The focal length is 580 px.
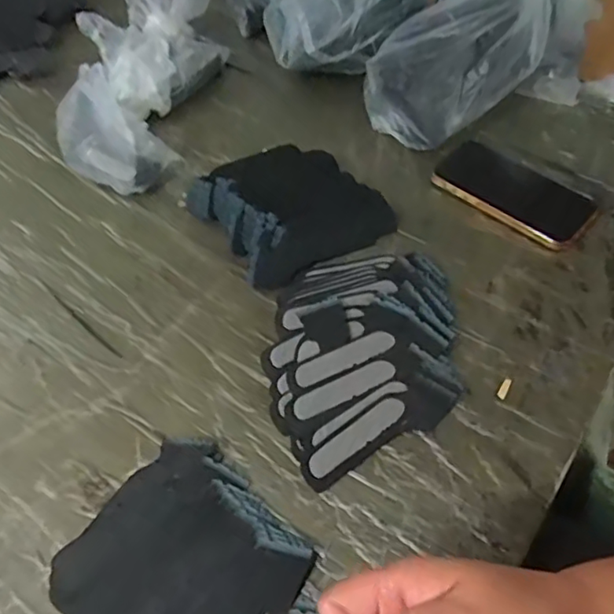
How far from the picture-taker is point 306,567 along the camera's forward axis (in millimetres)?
353

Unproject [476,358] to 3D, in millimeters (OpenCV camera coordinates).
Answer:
(130, 40, 445)

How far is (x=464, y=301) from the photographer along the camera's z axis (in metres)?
0.480

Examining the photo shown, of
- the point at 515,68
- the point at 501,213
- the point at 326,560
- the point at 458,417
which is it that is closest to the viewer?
the point at 326,560

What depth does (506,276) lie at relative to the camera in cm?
50.2

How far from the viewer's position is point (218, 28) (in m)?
0.745

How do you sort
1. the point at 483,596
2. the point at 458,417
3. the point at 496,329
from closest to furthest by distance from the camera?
the point at 483,596
the point at 458,417
the point at 496,329

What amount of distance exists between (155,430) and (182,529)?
81 millimetres

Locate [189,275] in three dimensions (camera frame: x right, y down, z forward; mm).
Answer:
(-104, -28, 511)

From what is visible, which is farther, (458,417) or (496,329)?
(496,329)

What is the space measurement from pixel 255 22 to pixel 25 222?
0.362 metres

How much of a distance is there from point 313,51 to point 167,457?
43.9cm

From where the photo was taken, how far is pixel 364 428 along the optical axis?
40.1 centimetres

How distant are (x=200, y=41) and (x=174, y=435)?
0.475m

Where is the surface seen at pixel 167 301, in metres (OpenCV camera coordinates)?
(-0.118, -0.005, 0.492)

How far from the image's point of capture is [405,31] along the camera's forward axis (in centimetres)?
56.1

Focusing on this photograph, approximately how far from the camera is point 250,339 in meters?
0.466

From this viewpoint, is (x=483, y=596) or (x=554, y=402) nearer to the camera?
(x=483, y=596)

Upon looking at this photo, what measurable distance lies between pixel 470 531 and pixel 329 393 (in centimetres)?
12.8

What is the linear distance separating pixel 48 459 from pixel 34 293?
157 mm

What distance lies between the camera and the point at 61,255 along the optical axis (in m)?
0.524

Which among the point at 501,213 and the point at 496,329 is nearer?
the point at 496,329

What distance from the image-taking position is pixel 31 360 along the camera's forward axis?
45.7 cm
